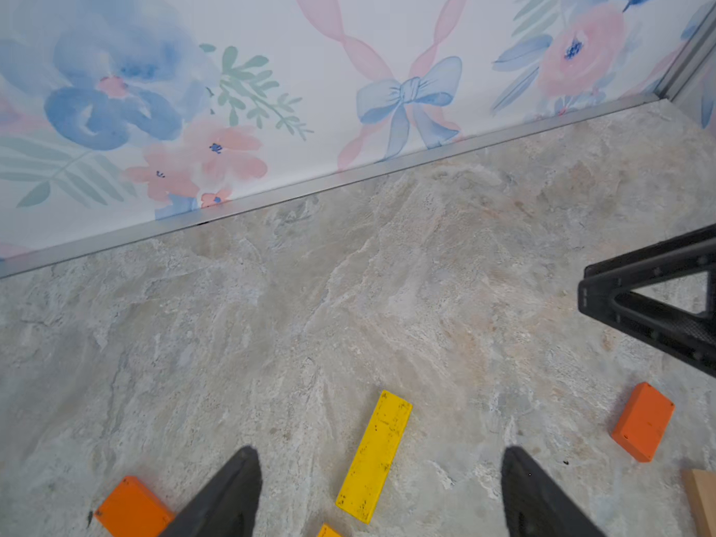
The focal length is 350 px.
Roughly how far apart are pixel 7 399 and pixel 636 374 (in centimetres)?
58.6

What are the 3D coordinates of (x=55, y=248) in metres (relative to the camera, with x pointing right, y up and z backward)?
(-0.339, 0.022, -0.418)

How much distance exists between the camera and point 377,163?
1.554 feet

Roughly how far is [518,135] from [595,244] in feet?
0.620

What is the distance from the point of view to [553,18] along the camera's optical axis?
1.346 feet

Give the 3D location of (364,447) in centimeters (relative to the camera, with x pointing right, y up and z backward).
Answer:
(0.7, -14.0, -29.2)

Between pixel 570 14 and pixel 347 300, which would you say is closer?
pixel 347 300

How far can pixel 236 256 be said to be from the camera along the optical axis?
0.399 meters

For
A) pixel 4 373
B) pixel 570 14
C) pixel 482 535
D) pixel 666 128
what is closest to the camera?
pixel 482 535

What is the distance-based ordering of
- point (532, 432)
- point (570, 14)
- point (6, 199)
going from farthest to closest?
point (570, 14) → point (6, 199) → point (532, 432)

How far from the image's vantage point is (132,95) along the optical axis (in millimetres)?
338

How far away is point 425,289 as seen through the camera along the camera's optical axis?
37.6 cm

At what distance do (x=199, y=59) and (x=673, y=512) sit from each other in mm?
558

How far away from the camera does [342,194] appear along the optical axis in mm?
443

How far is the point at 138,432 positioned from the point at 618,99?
793mm

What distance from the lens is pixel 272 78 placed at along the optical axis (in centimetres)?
36.6

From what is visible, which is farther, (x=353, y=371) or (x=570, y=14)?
(x=570, y=14)

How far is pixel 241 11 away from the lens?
1.028ft

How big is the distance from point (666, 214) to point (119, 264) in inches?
26.11

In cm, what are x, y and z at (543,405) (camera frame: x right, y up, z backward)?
(17.5, -12.1, -31.6)

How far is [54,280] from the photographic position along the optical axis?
0.388 meters

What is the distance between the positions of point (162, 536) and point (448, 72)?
476mm

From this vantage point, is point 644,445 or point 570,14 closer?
point 644,445
